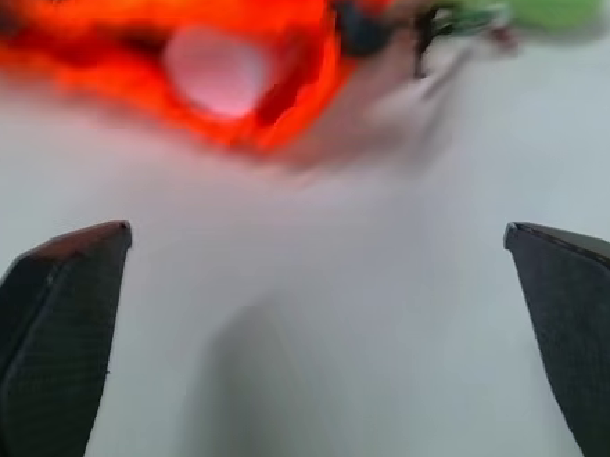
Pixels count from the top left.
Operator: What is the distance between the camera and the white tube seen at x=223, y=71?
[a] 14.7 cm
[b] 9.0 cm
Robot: a
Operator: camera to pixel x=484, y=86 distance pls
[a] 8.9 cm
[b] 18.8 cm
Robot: b
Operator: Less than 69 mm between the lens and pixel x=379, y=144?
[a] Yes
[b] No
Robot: b
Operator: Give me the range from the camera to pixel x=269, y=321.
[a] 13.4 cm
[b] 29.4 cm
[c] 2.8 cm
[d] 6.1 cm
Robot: a
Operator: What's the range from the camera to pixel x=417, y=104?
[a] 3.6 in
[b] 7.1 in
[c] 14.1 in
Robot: b
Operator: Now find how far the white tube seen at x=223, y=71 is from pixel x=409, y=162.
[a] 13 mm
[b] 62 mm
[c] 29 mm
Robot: b
